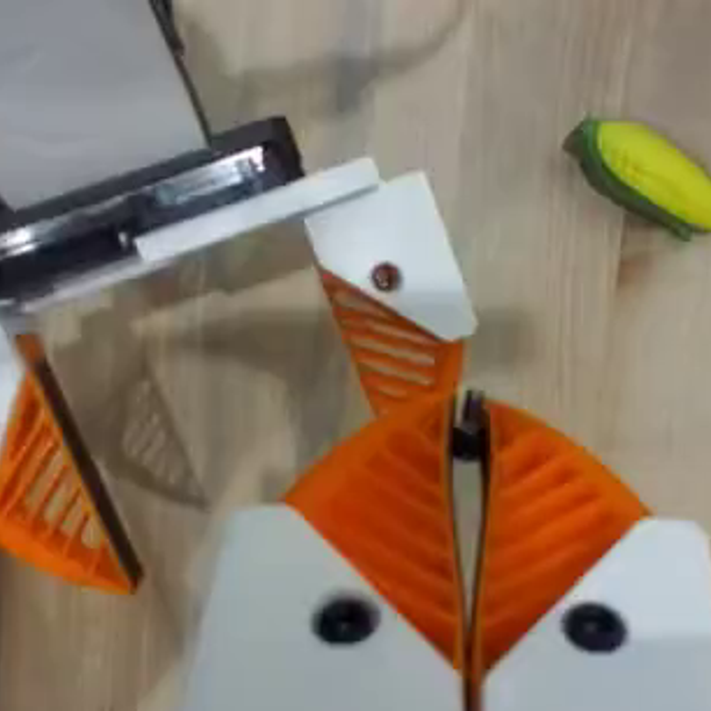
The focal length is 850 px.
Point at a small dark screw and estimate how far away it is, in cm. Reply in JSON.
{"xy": [384, 275], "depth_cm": 26.7}
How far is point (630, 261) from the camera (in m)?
0.455
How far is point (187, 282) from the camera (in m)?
0.425
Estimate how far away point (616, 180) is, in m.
0.424
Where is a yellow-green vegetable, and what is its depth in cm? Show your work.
Location: (637, 170)
Edges: (628, 207), (670, 144)
Apparent size = √((670 - 628)² + (207 - 144)²) = 76 px
Physical size ≈ 3.6 cm
Distance from the camera = focal length × physical size / apparent size = 850 × 3.6 / 76 = 40.3 cm
